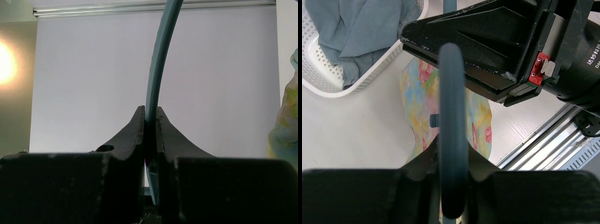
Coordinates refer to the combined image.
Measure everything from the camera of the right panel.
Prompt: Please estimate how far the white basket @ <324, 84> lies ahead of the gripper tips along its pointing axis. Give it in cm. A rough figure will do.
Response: That'd be 27 cm.

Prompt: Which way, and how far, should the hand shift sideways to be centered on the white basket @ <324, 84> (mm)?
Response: Looks like 313 mm to the left.

